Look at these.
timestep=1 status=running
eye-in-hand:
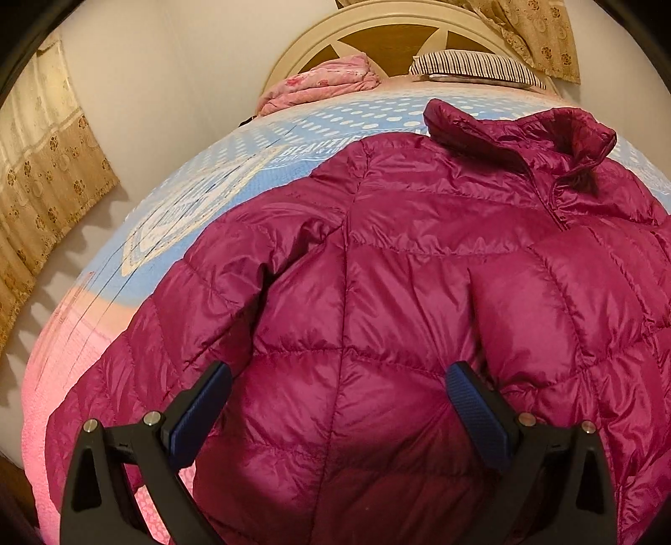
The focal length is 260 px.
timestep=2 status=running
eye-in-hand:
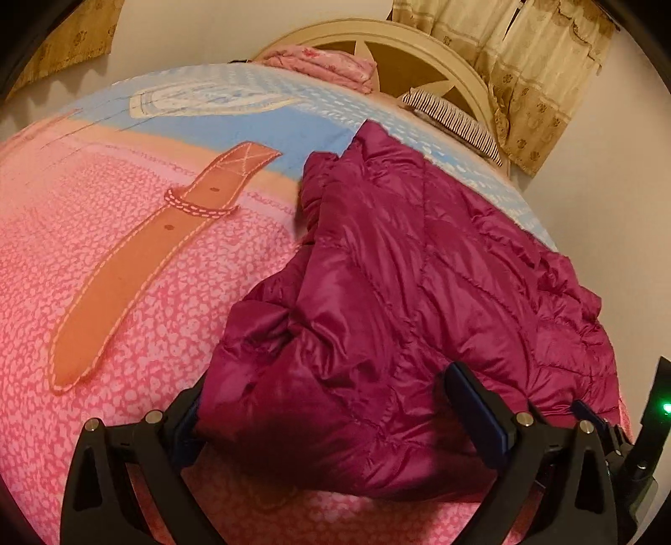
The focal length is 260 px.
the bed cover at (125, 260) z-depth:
114 millimetres.
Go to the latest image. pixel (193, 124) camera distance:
246 millimetres.
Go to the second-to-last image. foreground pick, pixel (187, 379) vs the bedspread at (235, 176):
Pixel (187, 379).
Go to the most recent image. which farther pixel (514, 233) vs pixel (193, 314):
Pixel (514, 233).
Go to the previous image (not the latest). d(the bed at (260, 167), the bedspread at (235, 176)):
49 millimetres.
